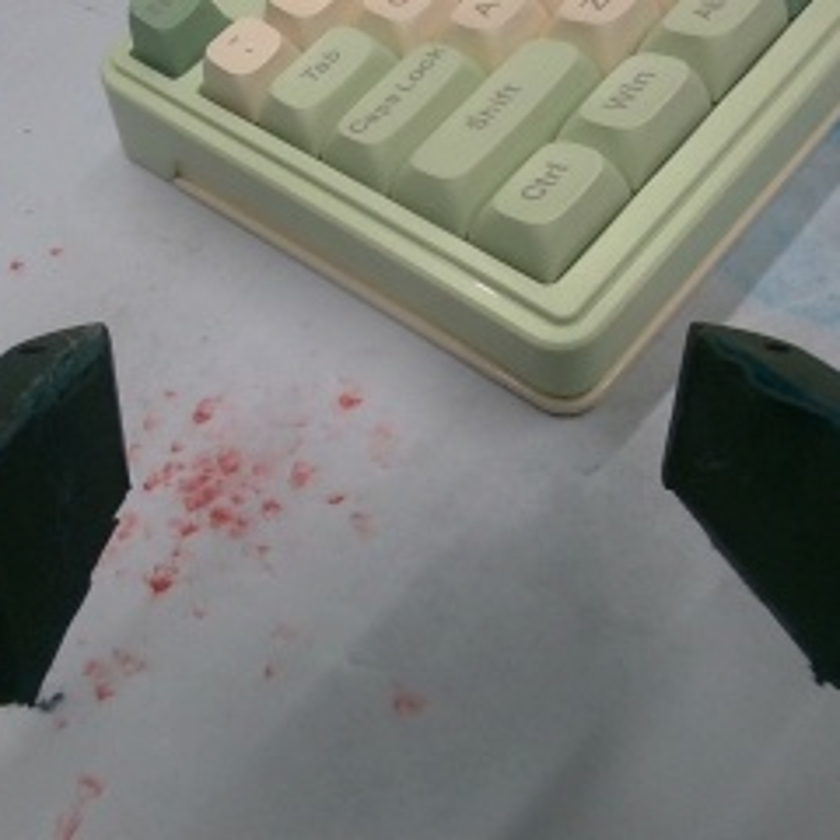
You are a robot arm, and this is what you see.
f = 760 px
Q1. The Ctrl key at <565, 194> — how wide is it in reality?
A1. roughly 2.3 cm

